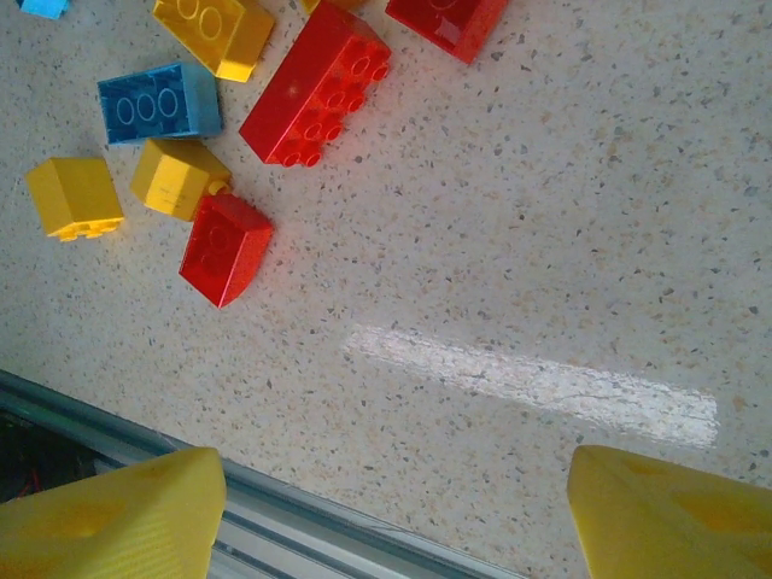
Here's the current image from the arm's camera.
**Question:** What is the longest dimension of the small red lego at (224, 247)?
**Answer:** The overall length of the small red lego at (224, 247) works out to 5.2 cm.

**Question:** dist the long red lego at (316, 82) to the small red lego at (224, 247)?
**Answer:** In the real scene, the long red lego at (316, 82) and the small red lego at (224, 247) are separated by 9.5 cm, point to point.

**Question:** Can the hand, opened 6 cm, get around the small red lego at (224, 247)? Write 1 for yes and 0 for no.
**Answer:** 1

**Question:** Estimate the camera's range to the long red lego at (316, 82).
**Answer:** The distance from the camera to the long red lego at (316, 82) is 17.7 cm.

